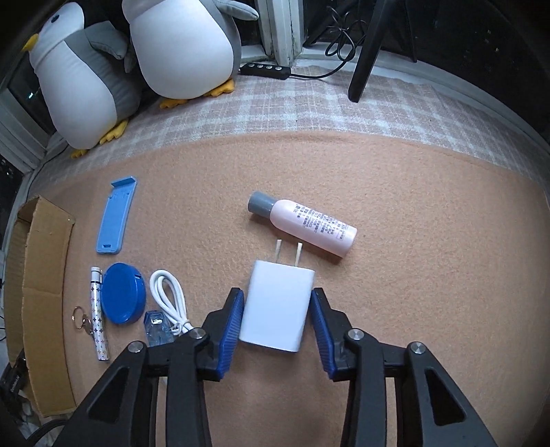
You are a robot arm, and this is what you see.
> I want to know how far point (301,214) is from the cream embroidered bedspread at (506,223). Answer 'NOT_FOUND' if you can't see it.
NOT_FOUND
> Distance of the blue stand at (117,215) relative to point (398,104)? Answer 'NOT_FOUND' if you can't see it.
12.9 inches
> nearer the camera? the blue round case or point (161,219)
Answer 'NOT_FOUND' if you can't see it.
the blue round case
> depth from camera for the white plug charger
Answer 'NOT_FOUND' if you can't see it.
4.2 inches
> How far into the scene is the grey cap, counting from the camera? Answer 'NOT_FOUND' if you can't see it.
5.3 inches
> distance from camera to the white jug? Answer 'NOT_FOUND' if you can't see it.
NOT_FOUND
